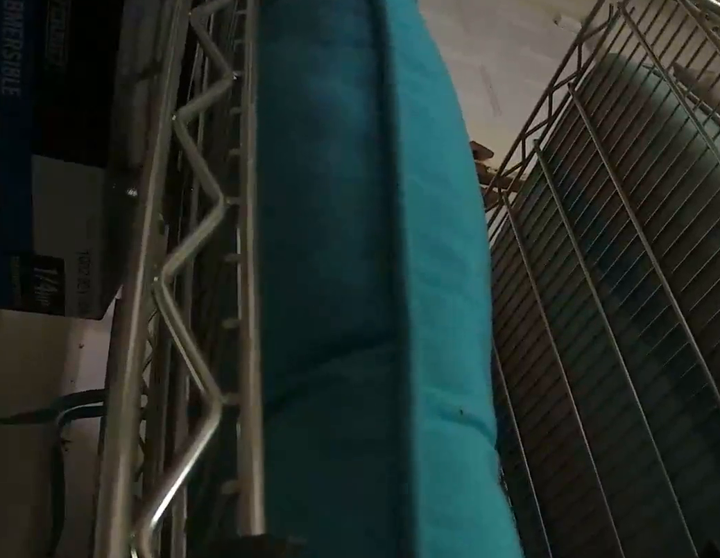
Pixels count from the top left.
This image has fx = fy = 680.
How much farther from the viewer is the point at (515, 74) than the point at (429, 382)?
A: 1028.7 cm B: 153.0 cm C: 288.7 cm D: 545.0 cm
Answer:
B
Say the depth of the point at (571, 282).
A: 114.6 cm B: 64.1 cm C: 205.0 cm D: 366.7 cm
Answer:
B
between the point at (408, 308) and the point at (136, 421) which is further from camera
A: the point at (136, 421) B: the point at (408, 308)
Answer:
B
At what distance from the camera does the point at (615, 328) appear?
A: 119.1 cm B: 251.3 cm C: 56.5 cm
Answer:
C
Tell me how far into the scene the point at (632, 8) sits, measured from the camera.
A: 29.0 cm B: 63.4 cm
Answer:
B
